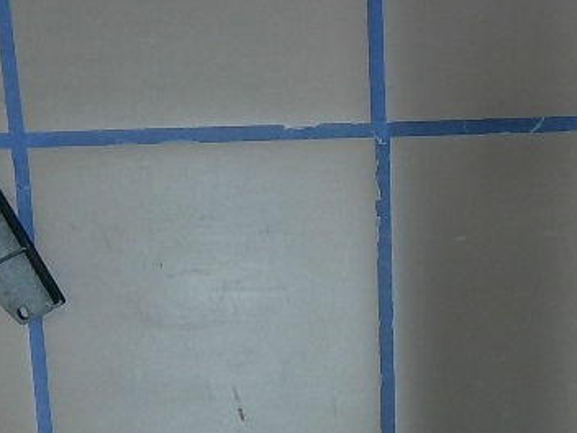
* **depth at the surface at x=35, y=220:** 0.525 meters
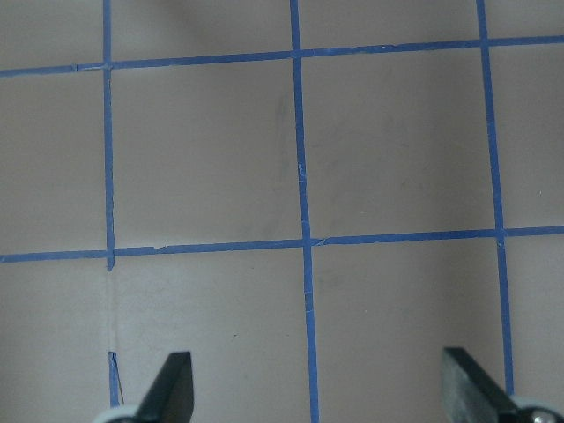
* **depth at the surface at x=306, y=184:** 0.510 meters
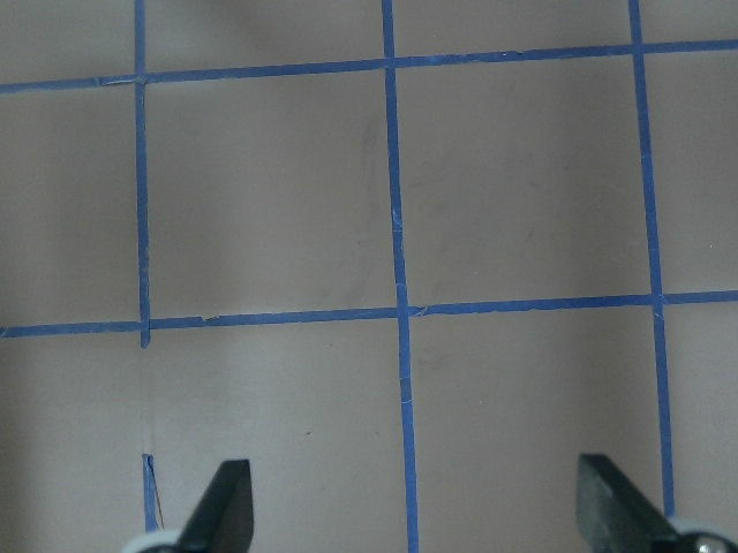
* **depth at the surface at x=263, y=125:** 0.512 meters
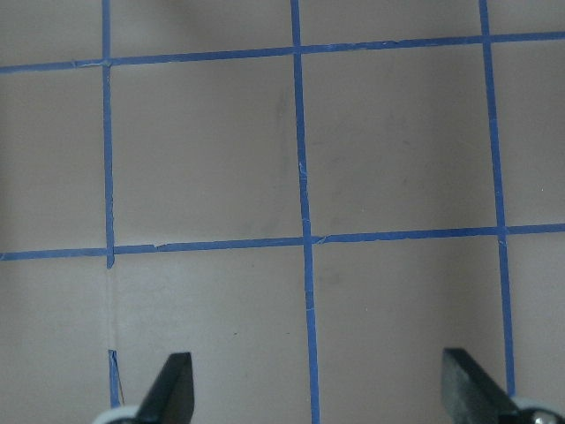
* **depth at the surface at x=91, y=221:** 0.511 meters
